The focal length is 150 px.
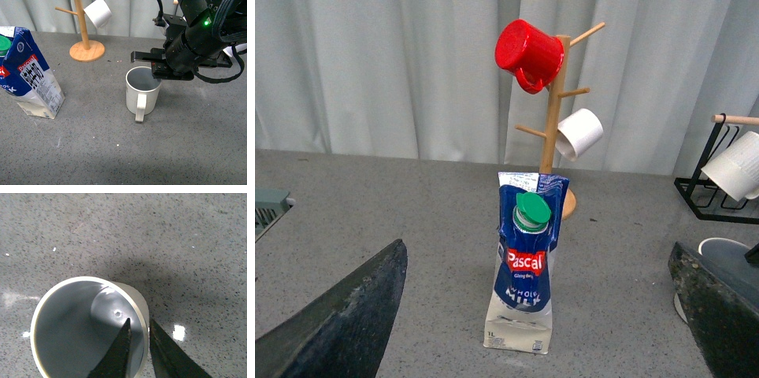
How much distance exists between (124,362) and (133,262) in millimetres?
139

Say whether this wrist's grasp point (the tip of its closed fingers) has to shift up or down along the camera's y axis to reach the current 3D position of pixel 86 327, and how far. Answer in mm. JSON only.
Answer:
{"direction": "down", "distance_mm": 21}

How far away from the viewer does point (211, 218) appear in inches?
6.65

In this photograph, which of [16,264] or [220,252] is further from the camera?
[16,264]

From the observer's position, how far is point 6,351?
22.7 centimetres

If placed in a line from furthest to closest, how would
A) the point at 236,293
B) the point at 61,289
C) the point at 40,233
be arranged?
the point at 40,233 → the point at 236,293 → the point at 61,289

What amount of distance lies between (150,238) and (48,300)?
0.435ft

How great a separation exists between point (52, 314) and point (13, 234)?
0.584 ft

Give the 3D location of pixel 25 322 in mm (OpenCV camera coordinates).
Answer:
(-142, 52, 220)

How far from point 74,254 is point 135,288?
93 mm

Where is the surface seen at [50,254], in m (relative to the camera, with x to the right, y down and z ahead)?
(-0.100, -0.045, 0.210)

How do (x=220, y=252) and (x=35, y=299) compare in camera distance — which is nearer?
(x=220, y=252)

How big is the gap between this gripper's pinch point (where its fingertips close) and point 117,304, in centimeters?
8.6

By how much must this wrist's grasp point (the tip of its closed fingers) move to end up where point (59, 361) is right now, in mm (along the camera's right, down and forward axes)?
(-57, 34, 16)

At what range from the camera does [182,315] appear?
0.580ft

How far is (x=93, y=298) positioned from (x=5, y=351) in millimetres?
171

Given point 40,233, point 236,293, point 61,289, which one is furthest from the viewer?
point 40,233

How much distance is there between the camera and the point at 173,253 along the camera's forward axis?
0.583 ft

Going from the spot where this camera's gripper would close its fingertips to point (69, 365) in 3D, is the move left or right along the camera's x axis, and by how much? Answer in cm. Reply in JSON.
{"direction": "left", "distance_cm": 5.1}

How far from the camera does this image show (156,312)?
0.183 m

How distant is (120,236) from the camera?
19.0 cm

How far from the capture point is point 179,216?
17.6 centimetres

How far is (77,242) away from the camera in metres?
0.202

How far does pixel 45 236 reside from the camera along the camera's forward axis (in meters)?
0.211

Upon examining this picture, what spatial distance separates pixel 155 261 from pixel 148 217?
0.053 m

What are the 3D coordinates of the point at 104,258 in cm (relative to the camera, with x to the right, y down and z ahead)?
(-2.5, -3.6, 19.5)
